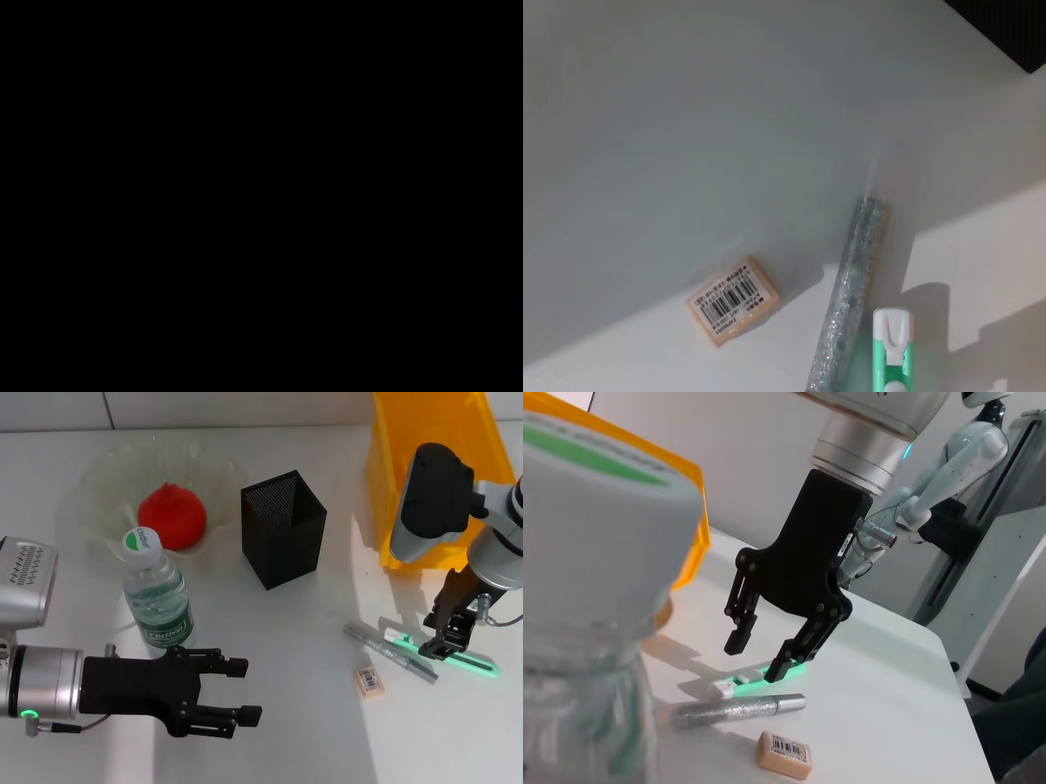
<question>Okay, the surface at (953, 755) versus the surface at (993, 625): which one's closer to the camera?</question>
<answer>The surface at (953, 755).</answer>
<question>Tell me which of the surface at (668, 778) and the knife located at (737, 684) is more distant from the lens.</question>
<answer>The knife located at (737, 684).</answer>
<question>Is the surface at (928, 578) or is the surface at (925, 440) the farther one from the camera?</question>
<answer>The surface at (925, 440).</answer>
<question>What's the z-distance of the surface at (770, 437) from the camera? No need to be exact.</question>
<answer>Approximately 0.8 m.</answer>
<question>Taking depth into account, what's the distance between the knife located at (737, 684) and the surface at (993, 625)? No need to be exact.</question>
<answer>Approximately 1.8 m.</answer>
